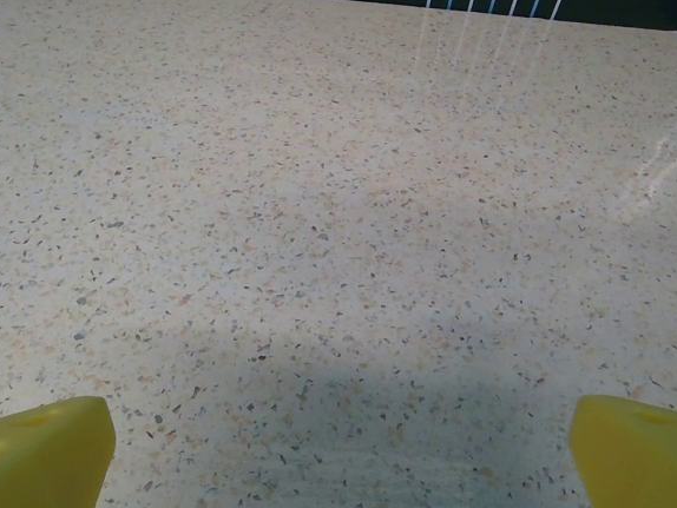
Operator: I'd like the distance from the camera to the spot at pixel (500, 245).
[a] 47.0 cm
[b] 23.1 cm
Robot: [b] 23.1 cm
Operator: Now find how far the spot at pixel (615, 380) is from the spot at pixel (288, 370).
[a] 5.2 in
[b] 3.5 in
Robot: [a] 5.2 in
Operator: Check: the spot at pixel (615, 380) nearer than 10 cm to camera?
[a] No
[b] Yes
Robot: [a] No
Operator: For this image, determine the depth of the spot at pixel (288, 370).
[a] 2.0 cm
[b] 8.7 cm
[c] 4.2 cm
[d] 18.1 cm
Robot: [d] 18.1 cm
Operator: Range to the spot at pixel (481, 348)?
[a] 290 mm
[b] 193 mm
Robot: [b] 193 mm
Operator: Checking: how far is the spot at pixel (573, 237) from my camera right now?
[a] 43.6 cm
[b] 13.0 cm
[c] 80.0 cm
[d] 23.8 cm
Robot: [d] 23.8 cm
